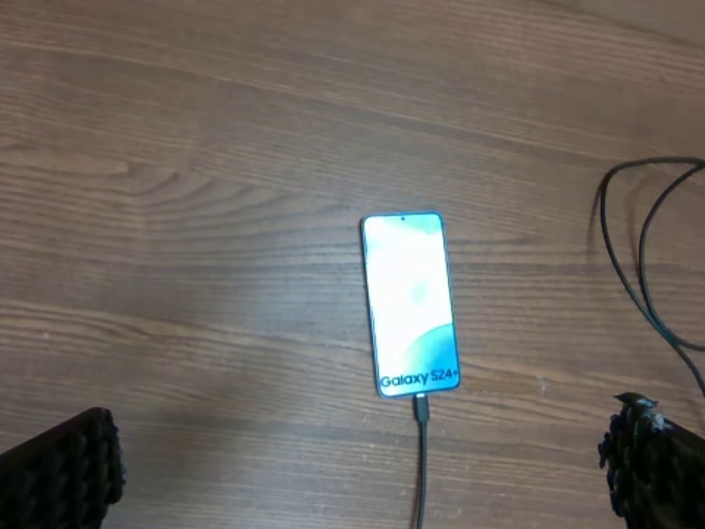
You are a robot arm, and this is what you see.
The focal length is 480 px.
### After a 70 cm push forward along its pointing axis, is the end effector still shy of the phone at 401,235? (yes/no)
no

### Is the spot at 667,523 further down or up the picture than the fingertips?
down

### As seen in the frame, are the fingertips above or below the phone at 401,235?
below

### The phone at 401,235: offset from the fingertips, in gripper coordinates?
right: 4.6 cm; down: 9.0 cm; forward: 31.9 cm

